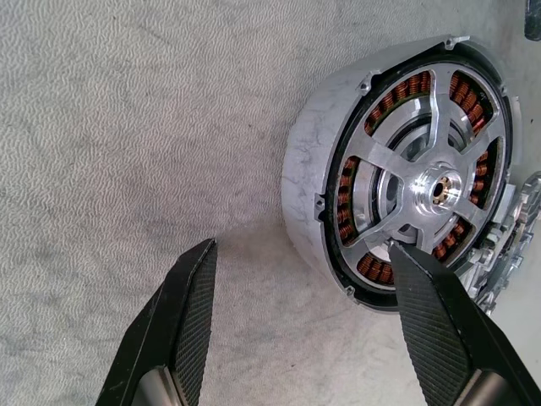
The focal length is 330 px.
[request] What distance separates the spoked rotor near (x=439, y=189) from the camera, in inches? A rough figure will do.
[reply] Its depth is about 5 in.
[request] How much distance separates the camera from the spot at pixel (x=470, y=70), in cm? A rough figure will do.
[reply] 12 cm.
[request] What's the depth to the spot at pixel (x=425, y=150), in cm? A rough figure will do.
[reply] Depth: 11 cm.
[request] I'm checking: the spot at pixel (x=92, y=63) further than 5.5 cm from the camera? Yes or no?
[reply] Yes
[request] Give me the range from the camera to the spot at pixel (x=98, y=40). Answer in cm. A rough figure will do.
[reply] Roughly 8 cm from the viewpoint.
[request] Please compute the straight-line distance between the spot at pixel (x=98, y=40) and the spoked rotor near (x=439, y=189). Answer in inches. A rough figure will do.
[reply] Just about 5 in.
